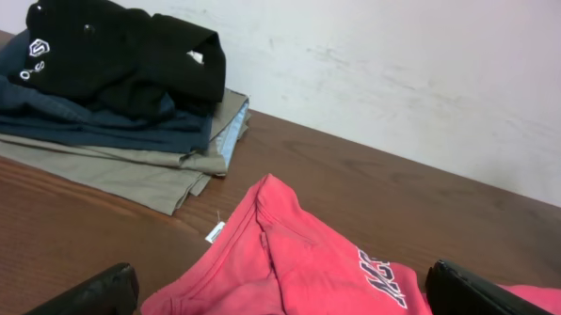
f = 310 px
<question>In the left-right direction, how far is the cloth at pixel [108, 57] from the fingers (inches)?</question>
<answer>left: 8.0</answer>
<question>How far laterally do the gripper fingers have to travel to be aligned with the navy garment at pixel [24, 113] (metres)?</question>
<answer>left: 0.269</answer>
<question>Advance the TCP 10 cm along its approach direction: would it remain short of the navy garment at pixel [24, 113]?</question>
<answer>yes</answer>
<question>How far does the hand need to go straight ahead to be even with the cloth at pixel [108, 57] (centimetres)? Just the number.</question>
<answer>30.0</answer>
